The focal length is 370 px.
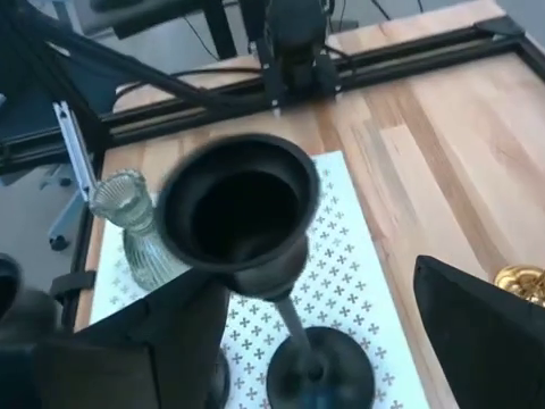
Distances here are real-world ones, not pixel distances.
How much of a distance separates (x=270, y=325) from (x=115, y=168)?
47.7cm

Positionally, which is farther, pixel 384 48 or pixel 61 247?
pixel 61 247

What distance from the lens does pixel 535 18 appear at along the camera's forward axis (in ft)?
6.806

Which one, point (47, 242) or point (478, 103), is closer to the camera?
point (478, 103)

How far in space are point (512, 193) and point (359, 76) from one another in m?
0.313

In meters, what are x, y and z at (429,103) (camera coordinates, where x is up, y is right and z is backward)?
(0.161, 0.253, -0.581)

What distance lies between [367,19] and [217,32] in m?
1.218

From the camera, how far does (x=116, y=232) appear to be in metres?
0.346

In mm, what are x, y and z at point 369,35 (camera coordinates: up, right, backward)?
(326, 188, -706)

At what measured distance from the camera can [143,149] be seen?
648 millimetres

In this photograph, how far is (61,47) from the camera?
1.708 feet

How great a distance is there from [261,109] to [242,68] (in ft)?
0.433

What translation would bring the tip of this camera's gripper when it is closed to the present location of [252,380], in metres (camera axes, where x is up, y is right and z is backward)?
(-0.099, -0.029, -0.139)

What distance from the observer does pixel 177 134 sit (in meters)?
0.653

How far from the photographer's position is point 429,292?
91 millimetres

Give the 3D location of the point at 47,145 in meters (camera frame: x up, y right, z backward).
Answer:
(0.108, -0.415, -0.696)

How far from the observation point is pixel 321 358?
0.736 feet

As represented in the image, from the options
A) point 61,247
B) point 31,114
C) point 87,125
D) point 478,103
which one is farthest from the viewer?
point 61,247

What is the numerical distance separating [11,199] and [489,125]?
2.229m

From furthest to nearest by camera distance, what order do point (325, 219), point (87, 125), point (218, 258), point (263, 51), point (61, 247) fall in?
point (61, 247)
point (263, 51)
point (87, 125)
point (325, 219)
point (218, 258)

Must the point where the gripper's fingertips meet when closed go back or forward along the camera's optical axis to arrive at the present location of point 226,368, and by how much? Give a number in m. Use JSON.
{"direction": "forward", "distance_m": 0.144}

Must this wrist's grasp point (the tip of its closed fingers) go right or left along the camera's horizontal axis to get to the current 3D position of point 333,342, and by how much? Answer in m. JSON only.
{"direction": "right", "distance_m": 0.024}

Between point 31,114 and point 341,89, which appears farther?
point 31,114

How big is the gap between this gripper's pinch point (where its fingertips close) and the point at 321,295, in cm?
17.1

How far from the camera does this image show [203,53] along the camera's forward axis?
2179mm

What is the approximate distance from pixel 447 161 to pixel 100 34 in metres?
0.777

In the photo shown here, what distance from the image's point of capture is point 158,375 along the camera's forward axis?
6.1cm
